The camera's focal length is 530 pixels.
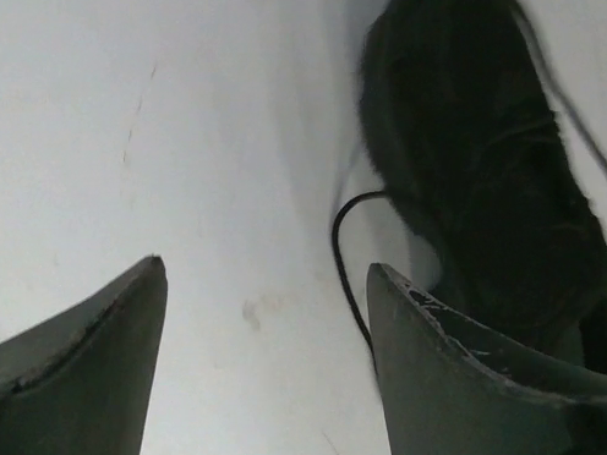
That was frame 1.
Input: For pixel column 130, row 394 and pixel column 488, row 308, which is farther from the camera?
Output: pixel column 488, row 308
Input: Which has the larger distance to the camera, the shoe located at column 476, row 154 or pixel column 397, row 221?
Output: pixel column 397, row 221
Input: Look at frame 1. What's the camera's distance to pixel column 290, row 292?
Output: 312 mm
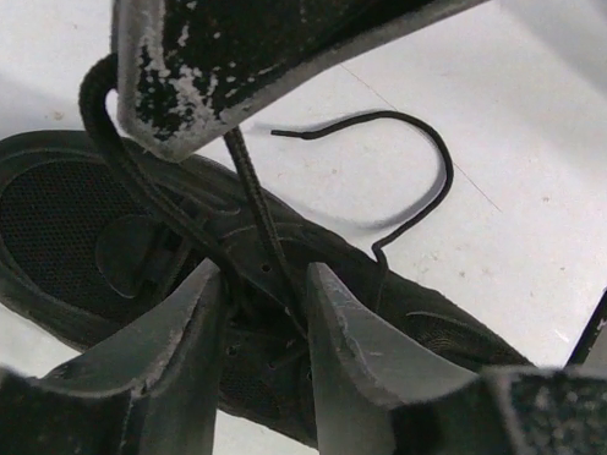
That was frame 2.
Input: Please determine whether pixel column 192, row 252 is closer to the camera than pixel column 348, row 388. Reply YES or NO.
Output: NO
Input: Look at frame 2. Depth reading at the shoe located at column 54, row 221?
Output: 184 mm
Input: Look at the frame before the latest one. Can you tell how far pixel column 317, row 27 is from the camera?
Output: 294 mm
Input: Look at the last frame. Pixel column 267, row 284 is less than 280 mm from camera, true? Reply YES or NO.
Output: YES
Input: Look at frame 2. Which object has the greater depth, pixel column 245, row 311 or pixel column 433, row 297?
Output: pixel column 433, row 297
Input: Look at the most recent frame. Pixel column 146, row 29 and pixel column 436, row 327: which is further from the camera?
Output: pixel column 436, row 327
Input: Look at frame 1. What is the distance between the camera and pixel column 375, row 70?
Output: 286 mm
